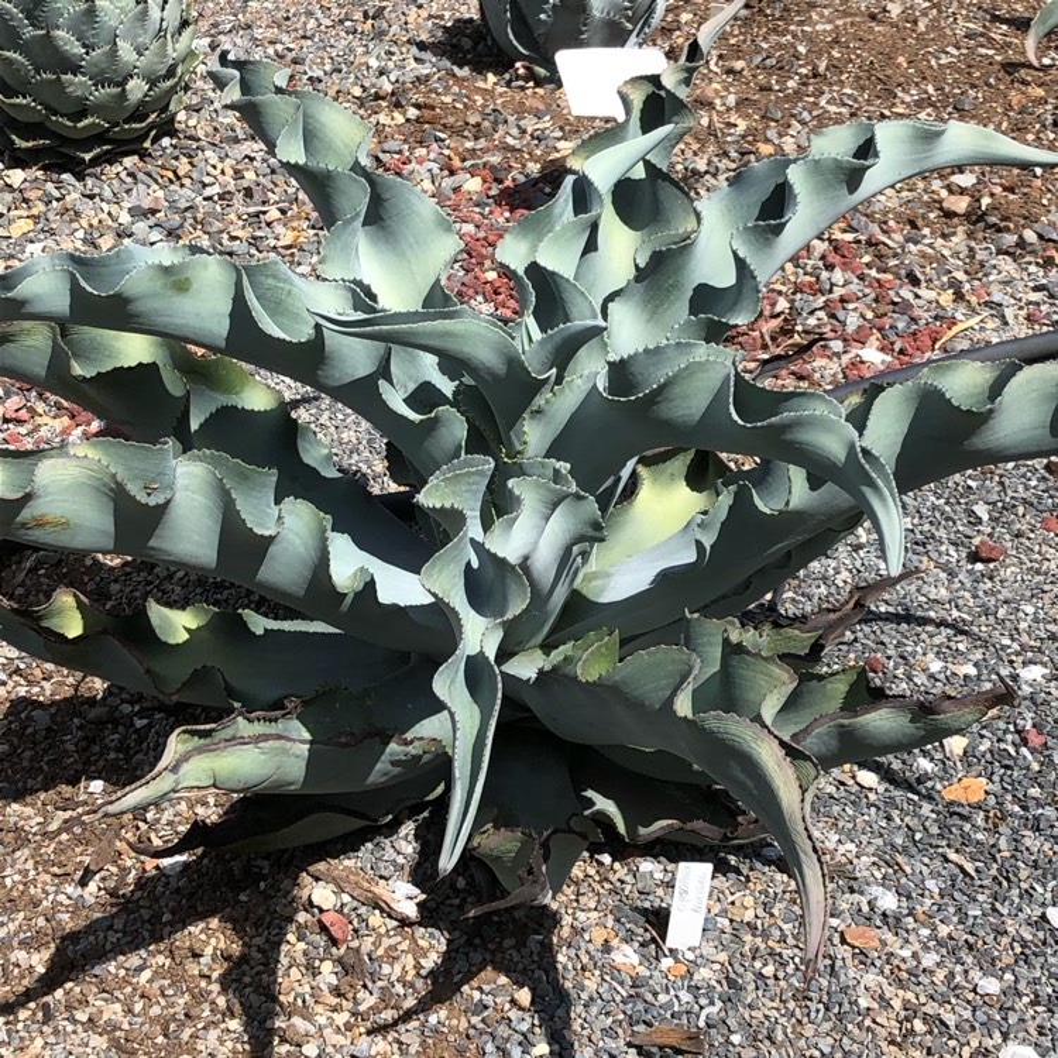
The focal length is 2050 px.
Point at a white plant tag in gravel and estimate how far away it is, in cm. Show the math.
Location: (603, 76)
Edge pixels: (564, 88), (663, 55)
Apparent size = √((663 − 564)² + (88 − 55)²) = 104 px
Physical size ≈ 12.8 cm
Depth = focal length × physical size ÷ apparent size = 2050 × 12.8 ÷ 104 = 252.3 cm
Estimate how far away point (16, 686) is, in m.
1.964
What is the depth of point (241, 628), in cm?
177.6
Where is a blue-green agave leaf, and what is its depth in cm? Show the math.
Location: (474, 628)
Edge pixels: (449, 871), (469, 456)
Apparent size = √((469 − 449)² + (871 − 456)²) = 415 px
Physical size ≈ 32.0 cm
Depth = focal length × physical size ÷ apparent size = 2050 × 32.0 ÷ 415 = 158.1 cm
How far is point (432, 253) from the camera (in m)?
1.730
